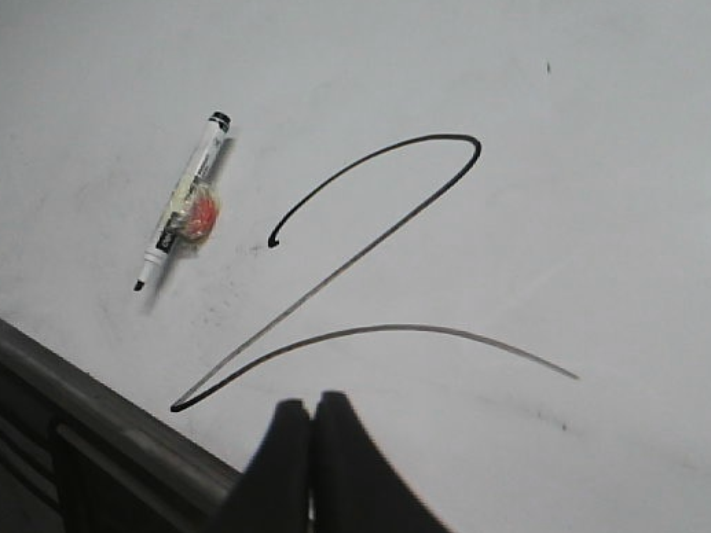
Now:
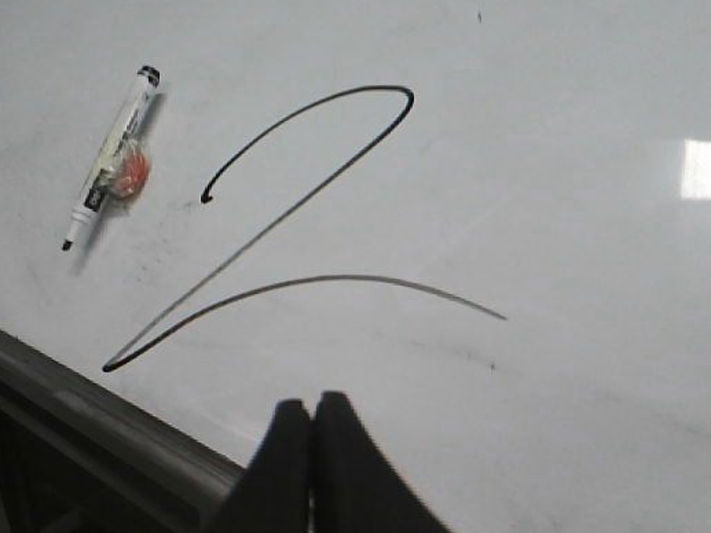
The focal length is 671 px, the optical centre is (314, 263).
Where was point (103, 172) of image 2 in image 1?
[175, 215]
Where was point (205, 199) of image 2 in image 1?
[272, 243]
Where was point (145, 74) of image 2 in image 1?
[216, 120]
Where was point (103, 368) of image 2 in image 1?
[171, 408]
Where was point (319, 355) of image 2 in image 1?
[385, 405]
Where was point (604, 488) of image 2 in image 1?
out of view
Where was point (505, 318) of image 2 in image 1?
[577, 376]
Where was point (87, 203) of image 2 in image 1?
[159, 245]
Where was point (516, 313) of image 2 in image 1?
[590, 372]
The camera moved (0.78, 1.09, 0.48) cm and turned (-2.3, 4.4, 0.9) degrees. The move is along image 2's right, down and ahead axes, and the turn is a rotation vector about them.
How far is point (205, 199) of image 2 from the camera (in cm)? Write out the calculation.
Match in image 1: (272, 243)
Lens distortion: small
Without the rotation = (272, 243) rotated by (2.3, -4.4, -0.9) degrees = (219, 217)
Parallax in y = 217 − 199 = 18 px
Pixels from centre = 217 − 263 = -46 px
Depth = (focal length × move down − pixels from centre × move ahead) ÷ parallax = (671 × 1.09 − (-46) × 0.48) ÷ 18 = (731.39 − (-22.08)) ÷ 18 = 753.47 ÷ 18 = 41.9 cm
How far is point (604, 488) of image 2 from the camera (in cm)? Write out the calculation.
Match in image 1: out of view, so can't triangulate
Depth ≈ 25.2 cm
